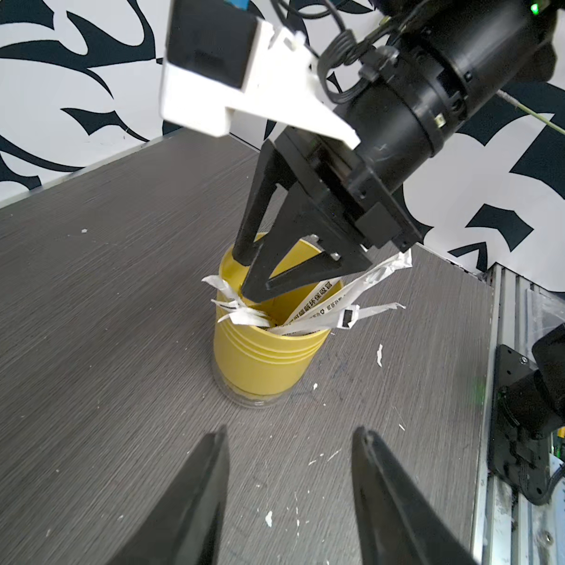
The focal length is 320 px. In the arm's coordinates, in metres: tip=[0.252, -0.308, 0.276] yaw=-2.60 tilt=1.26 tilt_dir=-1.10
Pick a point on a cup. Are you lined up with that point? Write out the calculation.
Cup: pixel (265, 356)
Going straight down, the gripper lands at: (220, 552)
Offset right in the image ≈ 0.012 m
Offset up in the image ≈ 0.108 m
Image right, in the arm's axes = (cos(yaw), sin(yaw)) = (cos(-2.60), sin(-2.60)) = (-0.857, -0.516)
Image up, in the arm's axes = (-sin(yaw), cos(yaw)) = (0.516, -0.857)
Move = offset right * image right + offset up * image up = 0.012 * (-0.857, -0.516) + 0.108 * (0.516, -0.857) = (0.045, -0.099) m
New position = tip + move = (0.252, -0.308) + (0.045, -0.099) = (0.297, -0.407) m
Length of the move = sqrt(0.045^2 + (-0.099)^2) = 0.109 m
Lined up (within 0.02 m)? 0.109 >= 0.02, so no
